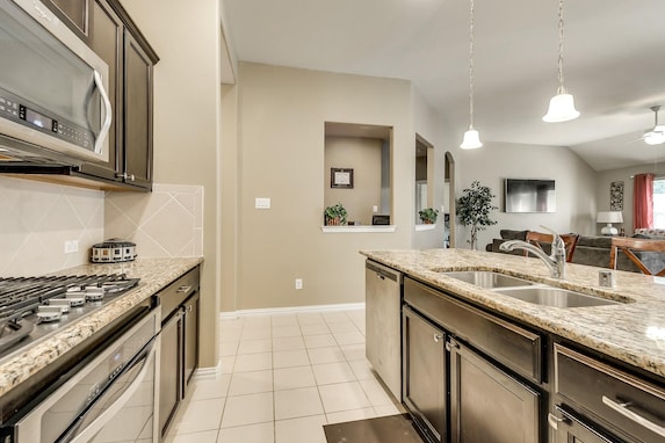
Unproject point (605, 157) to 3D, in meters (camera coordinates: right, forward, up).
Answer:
(6.74, 7.41, 1.61)

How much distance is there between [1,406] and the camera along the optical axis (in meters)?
0.53

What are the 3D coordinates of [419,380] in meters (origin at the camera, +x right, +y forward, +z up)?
(0.45, 1.56, -0.82)

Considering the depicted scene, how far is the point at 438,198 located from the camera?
5.11 metres

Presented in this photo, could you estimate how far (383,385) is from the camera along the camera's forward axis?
209 centimetres

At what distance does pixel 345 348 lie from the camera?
104 inches

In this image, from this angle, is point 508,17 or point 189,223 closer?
point 189,223

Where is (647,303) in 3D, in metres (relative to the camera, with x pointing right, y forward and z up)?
(1.04, 1.01, -0.27)

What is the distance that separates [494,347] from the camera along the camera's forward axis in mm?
1047

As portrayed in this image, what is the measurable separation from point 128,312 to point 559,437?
136cm

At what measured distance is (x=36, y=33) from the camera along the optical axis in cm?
82

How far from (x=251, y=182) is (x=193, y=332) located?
1.81 meters

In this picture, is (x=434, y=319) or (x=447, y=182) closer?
(x=434, y=319)

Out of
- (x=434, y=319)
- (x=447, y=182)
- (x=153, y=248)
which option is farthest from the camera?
(x=447, y=182)

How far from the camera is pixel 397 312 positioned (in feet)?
5.80

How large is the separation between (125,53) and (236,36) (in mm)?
1569

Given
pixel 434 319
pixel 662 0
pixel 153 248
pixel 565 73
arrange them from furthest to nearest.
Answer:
pixel 565 73 → pixel 662 0 → pixel 153 248 → pixel 434 319

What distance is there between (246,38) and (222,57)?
454mm

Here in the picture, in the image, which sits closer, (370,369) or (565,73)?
(370,369)

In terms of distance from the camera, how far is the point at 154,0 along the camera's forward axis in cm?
198

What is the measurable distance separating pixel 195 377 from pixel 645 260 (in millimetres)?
4953

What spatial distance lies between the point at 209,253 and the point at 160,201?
481mm

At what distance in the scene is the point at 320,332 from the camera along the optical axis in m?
2.98
